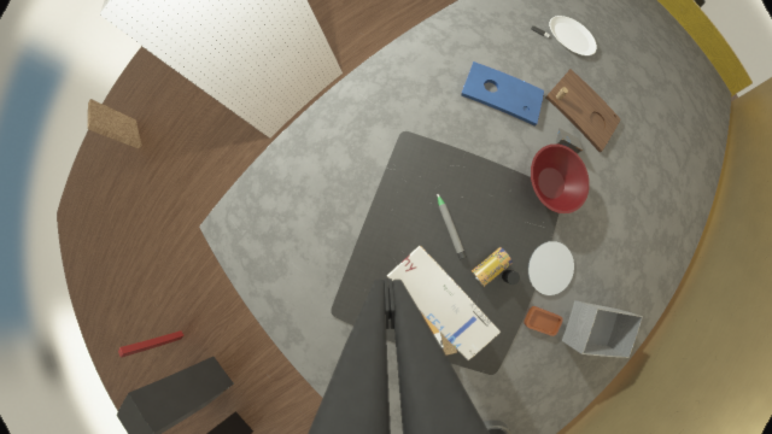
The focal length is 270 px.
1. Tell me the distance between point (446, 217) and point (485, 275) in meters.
0.112 metres
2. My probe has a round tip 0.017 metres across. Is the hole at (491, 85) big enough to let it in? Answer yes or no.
yes
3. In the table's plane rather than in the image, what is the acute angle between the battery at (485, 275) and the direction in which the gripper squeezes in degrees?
38°
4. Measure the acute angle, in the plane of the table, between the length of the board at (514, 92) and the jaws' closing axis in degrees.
23°
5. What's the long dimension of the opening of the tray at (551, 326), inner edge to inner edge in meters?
0.062 metres
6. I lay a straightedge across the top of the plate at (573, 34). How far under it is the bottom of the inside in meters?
0.010 metres
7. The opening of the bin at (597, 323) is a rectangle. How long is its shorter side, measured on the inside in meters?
0.075 metres
